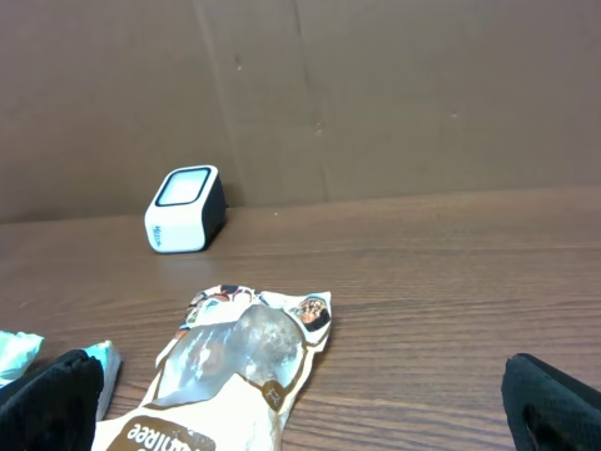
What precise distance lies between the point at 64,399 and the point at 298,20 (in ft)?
1.819

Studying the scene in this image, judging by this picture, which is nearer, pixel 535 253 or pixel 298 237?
pixel 535 253

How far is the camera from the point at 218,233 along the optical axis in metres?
0.620

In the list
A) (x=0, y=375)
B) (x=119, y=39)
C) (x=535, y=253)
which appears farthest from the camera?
(x=119, y=39)

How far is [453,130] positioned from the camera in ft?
1.815

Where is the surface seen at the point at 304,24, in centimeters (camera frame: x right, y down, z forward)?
(0.6, -27.0, 54.1)

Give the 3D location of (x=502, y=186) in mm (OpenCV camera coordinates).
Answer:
(288, -56, 569)

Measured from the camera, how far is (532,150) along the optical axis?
538 mm

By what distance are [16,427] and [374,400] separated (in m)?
0.270

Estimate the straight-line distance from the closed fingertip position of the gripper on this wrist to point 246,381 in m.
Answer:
0.219

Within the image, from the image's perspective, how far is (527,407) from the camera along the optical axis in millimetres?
84

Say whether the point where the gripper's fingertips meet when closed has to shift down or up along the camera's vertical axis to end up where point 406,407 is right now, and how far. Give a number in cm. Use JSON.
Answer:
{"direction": "down", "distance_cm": 9.6}

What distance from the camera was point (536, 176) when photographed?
551 mm

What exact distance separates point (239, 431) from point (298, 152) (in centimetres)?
44.3

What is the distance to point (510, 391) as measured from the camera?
0.299ft

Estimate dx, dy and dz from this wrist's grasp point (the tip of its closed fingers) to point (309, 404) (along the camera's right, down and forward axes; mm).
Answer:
(5, 101, 213)

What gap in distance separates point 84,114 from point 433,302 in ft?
2.154

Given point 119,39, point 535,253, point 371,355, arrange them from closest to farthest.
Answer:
point 371,355, point 535,253, point 119,39

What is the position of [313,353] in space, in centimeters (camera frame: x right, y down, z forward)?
(1.1, 10.7, 33.9)

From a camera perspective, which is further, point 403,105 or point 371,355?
point 403,105

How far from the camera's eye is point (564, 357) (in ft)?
0.983

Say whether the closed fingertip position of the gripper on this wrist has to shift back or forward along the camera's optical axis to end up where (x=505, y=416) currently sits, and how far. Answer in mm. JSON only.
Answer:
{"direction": "forward", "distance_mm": 173}

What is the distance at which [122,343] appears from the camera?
41.9 centimetres

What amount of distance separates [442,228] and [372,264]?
0.113 m

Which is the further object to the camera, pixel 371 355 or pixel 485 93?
pixel 485 93

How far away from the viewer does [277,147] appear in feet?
2.088
